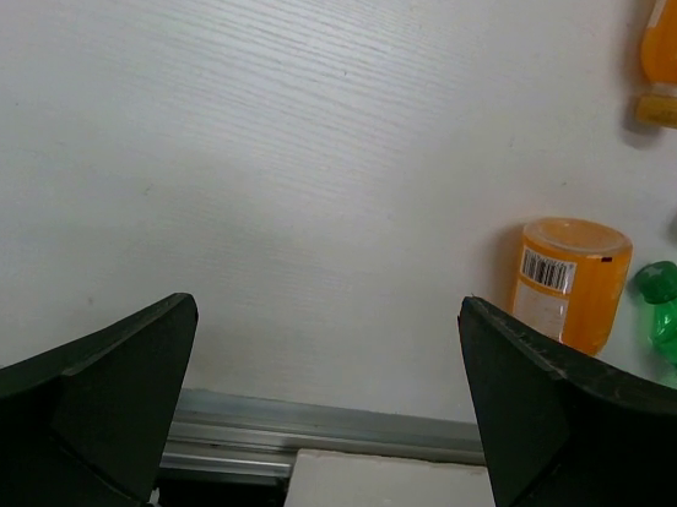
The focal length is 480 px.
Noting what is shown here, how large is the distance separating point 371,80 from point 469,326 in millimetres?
201

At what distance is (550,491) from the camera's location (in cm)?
8.4

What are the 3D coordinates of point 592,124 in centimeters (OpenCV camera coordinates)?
(17.9, -9.1, 33.5)

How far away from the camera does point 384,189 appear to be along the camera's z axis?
30.6 cm

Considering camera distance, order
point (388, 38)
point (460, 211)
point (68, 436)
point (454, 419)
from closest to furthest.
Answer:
point (68, 436), point (388, 38), point (460, 211), point (454, 419)

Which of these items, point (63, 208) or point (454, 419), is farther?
point (454, 419)

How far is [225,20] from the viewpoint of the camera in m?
0.267

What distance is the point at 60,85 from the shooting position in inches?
9.99

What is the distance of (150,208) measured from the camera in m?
0.275

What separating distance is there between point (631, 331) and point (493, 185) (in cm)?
17.2

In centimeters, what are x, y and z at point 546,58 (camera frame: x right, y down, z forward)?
(13.9, -13.1, 31.8)

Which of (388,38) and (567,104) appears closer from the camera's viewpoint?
(388,38)

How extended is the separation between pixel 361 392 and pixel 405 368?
1.36 inches

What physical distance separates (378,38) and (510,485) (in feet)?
0.851

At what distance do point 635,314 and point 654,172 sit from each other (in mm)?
110

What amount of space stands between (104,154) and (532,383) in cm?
25.3

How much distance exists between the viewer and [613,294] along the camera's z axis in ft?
0.913

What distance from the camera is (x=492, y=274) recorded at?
33.5 cm

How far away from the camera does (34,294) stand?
0.879 feet

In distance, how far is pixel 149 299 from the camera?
11.13 inches

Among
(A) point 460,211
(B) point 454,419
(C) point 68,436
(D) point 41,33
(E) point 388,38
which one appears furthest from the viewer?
(B) point 454,419

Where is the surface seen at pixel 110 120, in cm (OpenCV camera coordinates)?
(-12.4, -7.3, 26.2)
